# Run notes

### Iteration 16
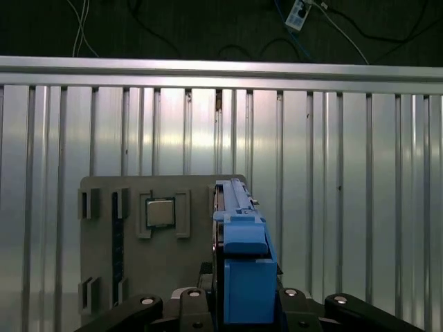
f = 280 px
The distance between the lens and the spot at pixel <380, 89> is 36.3 cm.

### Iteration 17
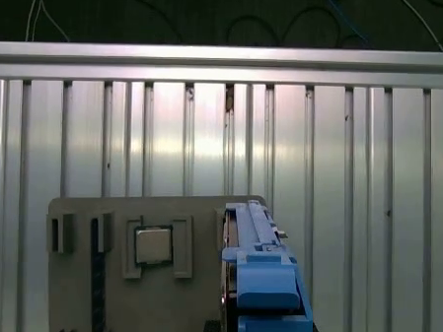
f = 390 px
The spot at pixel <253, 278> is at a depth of 11.1 cm.

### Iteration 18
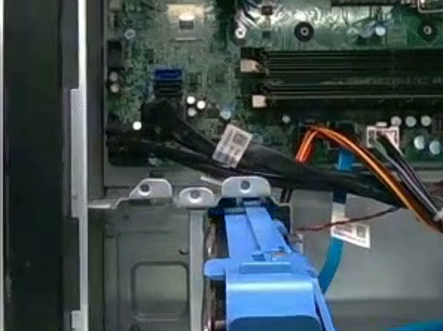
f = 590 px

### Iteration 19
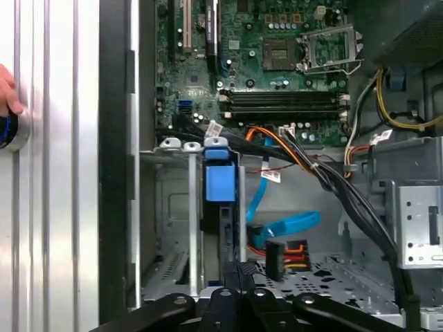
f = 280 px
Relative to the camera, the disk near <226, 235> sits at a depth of 21.1 cm.
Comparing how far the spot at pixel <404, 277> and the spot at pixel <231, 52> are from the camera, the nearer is the spot at pixel <404, 277>.
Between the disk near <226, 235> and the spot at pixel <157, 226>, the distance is 17.1 cm.
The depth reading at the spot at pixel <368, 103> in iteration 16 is 36.7 cm.
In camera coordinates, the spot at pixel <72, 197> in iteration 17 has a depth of 38.6 cm.

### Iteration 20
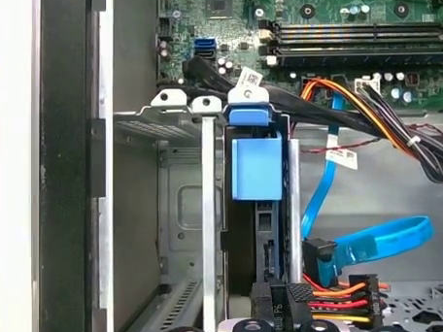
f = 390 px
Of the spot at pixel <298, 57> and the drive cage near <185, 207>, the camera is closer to the spot at pixel <298, 57>.

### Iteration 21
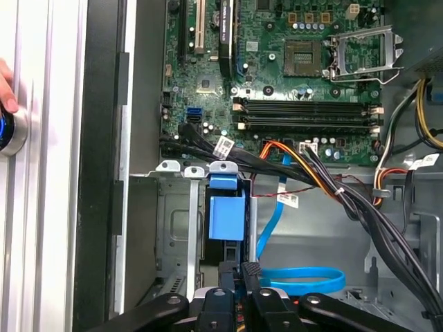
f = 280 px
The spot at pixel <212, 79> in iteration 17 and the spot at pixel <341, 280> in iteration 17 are 23.8 cm apart.
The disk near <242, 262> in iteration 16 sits 10.9 cm from the camera.
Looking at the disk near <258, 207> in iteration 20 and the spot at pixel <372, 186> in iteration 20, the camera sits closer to the disk near <258, 207> in iteration 20.
